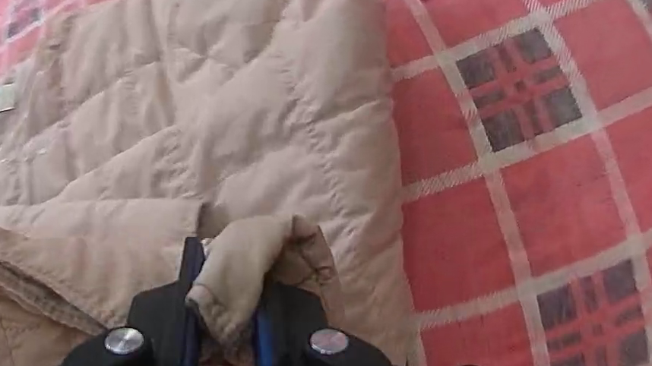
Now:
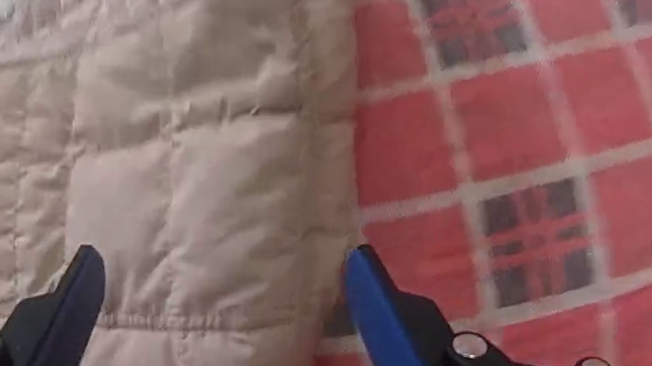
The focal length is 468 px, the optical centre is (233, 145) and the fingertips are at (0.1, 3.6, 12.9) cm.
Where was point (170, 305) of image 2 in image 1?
out of view
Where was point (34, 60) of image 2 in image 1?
[47, 163]
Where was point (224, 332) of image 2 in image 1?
out of view
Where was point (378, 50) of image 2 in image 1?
[420, 137]
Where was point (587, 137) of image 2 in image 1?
[643, 210]
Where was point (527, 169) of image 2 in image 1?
[586, 256]
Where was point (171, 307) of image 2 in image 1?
out of view
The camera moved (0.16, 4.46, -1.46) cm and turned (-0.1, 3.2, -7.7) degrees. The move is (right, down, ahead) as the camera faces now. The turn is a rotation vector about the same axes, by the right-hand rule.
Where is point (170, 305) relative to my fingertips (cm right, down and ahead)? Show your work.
In image 1: out of view, so can't triangulate
Depth ≈ 15.0 cm
Right of the camera ≈ -2.1 cm
Down from the camera ≈ 5.4 cm
Offset = (right, down, depth) - fingertips = (-2.1, 5.4, 15.0) - (0.1, 3.6, 12.9) = (-2.2, 1.8, 2.1) cm
Is that point where the fingertips would close? no
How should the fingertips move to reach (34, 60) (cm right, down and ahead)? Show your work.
In image 1: (47, 163)
Lens distortion: too large to triangulate
Depth ≈ 24.7 cm
Right of the camera ≈ -11.4 cm
Down from the camera ≈ -4.9 cm
Offset = (right, down, depth) - fingertips = (-11.4, -4.9, 24.7) - (0.1, 3.6, 12.9) = (-11.5, -8.5, 11.8) cm
Is that point where the fingertips would close? no
